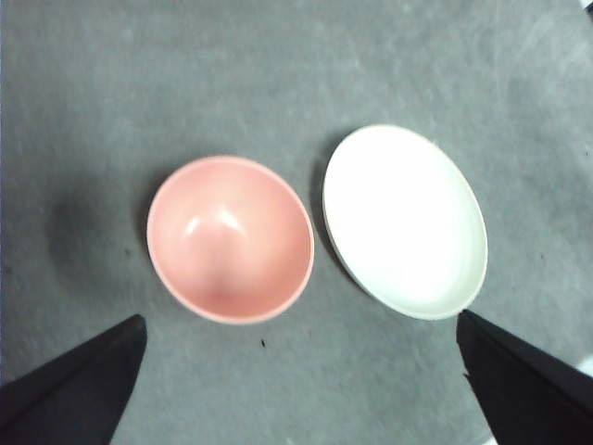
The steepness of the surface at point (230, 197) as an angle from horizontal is 62 deg.
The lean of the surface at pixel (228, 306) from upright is 29 deg.
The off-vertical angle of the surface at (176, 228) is 34 deg.
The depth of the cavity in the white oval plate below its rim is 19 mm.
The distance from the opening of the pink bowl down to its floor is 51 mm.
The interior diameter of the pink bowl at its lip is 115 mm.
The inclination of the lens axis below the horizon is 57 deg.
